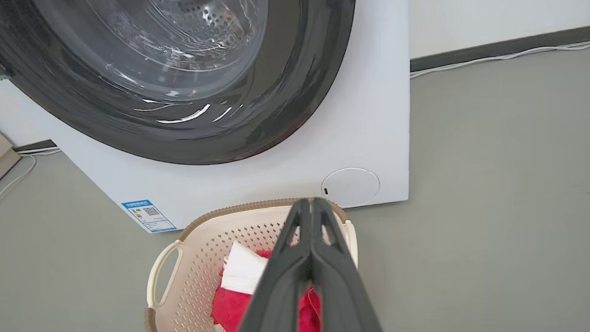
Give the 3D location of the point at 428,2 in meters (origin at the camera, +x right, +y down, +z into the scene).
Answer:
(0.353, -0.433, 0.750)

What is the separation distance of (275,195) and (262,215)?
85 mm

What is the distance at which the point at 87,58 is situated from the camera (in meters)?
0.419

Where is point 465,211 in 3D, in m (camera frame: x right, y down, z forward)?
(0.325, 0.087, 0.554)

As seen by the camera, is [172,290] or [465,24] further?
[465,24]

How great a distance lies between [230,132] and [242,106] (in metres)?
0.049

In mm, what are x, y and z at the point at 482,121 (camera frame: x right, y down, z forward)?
(451, -107, 689)

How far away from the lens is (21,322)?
685mm

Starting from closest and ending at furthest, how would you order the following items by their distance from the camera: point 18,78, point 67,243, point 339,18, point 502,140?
point 339,18 → point 18,78 → point 502,140 → point 67,243

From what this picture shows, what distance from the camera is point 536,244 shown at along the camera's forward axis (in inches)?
18.79

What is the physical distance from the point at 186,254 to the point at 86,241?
1.551ft

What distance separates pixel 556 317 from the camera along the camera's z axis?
1.326 feet

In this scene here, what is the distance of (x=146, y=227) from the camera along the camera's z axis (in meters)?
0.719

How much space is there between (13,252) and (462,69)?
1417mm

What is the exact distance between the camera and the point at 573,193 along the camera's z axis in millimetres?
513

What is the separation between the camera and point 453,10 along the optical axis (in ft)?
2.509

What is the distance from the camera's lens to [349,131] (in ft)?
1.561

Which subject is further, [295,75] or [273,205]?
[273,205]

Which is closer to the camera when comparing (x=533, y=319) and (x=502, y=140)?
(x=533, y=319)

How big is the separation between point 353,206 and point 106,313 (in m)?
0.563

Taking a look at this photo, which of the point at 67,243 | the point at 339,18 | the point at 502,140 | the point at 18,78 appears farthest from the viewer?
the point at 67,243

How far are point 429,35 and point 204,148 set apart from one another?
2.359 feet

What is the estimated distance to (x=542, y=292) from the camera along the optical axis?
430 mm
